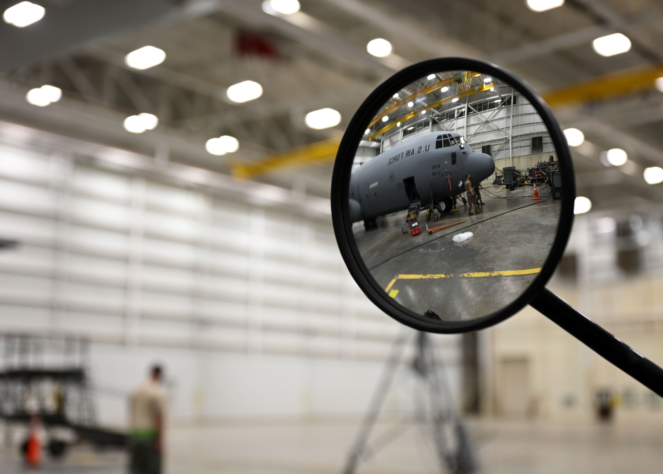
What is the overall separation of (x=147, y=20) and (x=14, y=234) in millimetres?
12941

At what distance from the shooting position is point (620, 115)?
2325cm

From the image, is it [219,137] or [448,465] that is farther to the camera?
[219,137]

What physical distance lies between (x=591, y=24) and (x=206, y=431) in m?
17.1

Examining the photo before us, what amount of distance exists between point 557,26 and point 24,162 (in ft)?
57.0

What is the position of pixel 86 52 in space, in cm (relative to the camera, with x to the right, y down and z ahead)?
(-773, -583, 2084)

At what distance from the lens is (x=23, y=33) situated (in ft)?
35.6

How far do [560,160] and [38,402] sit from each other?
1585cm

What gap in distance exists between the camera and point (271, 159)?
2527 centimetres

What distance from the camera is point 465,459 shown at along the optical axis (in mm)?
11953

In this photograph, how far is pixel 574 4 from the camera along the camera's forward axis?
56.7 ft

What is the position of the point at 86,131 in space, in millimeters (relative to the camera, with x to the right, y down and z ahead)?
(-9023, -3885, 24328)

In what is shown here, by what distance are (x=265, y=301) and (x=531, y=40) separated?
52.3ft

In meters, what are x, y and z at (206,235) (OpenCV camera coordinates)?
(-5.28, -0.08, 27.84)

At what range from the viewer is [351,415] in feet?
110

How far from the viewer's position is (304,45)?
1997 centimetres

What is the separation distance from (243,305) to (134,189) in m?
6.88

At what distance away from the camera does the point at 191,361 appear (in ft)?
87.0

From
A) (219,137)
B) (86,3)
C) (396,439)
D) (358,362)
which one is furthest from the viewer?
(358,362)

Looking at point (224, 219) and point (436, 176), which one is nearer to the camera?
point (436, 176)

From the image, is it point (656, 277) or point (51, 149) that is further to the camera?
point (656, 277)

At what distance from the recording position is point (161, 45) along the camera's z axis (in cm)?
2061

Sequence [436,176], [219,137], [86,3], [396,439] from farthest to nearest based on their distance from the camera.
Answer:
1. [219,137]
2. [396,439]
3. [86,3]
4. [436,176]
